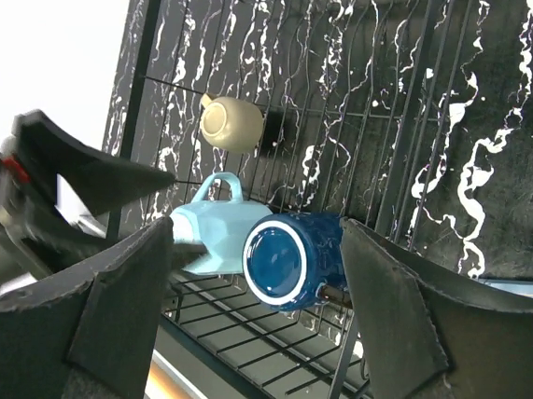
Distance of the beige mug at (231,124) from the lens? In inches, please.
It's roughly 16.2 in from the lens.
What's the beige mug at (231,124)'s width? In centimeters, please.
7.4 cm or so.
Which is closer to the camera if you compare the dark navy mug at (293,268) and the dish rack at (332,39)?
The dark navy mug is in front.
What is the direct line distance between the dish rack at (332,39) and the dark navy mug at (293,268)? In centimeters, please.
Roughly 27.0 cm.
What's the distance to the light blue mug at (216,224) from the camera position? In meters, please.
Roughly 0.354 m from the viewpoint.
